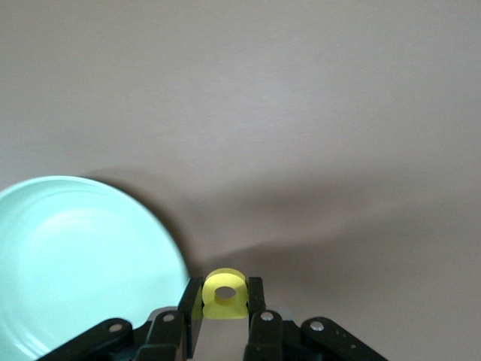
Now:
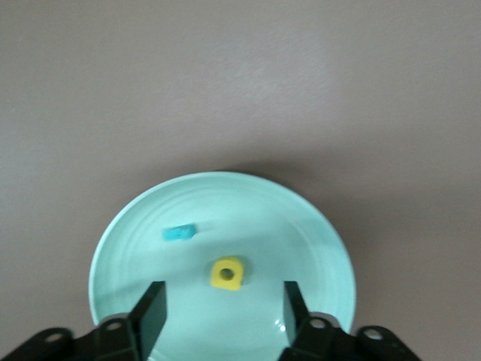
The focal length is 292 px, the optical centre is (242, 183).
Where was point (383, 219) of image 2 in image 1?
[223, 220]
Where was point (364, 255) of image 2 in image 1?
[209, 254]
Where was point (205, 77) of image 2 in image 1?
[59, 98]
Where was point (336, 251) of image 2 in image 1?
[166, 248]
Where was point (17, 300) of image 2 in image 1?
out of view
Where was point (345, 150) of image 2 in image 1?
[180, 157]
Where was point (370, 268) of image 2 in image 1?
[217, 266]
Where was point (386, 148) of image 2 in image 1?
[217, 153]
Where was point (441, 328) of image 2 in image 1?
hidden
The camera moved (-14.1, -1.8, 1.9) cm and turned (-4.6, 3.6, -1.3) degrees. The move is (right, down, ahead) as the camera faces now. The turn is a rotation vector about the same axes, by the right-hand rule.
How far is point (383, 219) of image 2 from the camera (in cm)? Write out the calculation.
Match in image 1: (223, 220)
Lens distortion: small
Without the rotation = (223, 220) rotated by (4.6, -3.6, 1.3) degrees = (204, 196)
Disparity in x = 204 - 383 = -179 px
Pixels from centre = 204 - 242 = -38 px
Depth = (focal length * move right - pixels from centre * move ahead) / disparity = (292 * (-14.1) - (-38) * 1.9) / (-179) = (-4117.2 - (-72.2)) / (-179) = -4045 / (-179) = 22.6 cm
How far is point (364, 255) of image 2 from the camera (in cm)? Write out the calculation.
Match in image 1: (209, 254)
Lens distortion: small
Without the rotation = (209, 254) rotated by (4.6, -3.6, 1.3) degrees = (190, 229)
Disparity in x = 190 - 364 = -174 px
Pixels from centre = 190 - 242 = -52 px
Depth = (focal length * move right - pixels from centre * move ahead) / disparity = (292 * (-14.1) - (-52) * 1.9) / (-174) = (-4117.2 - (-98.8)) / (-174) = -4018.4 / (-174) = 23.1 cm
